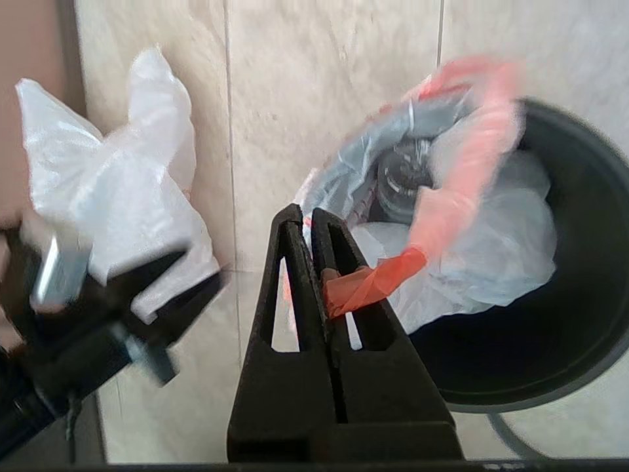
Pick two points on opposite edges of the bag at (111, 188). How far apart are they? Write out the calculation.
True size ≈ 24.9 cm
Edge pixels: (32, 201), (193, 175)
Apparent size = √((193 − 32)² + (201 − 175)²) = 163 px
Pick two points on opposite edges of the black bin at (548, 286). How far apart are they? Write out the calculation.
True size ≈ 21.3 cm
Edge pixels: (488, 411), (615, 148)
Apparent size = √((615 − 488)² + (411 − 148)²) = 292 px
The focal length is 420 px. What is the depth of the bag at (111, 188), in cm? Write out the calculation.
Depth = focal length × true size ÷ apparent size = 420 × 24.9 ÷ 163 = 64.2 cm
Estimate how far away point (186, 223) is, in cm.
59.0
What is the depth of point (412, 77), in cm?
54.6
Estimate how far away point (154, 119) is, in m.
0.574
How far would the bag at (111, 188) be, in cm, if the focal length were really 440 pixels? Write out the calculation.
Depth = focal length × true size ÷ apparent size = 440 × 24.9 ÷ 163 = 67.2 cm
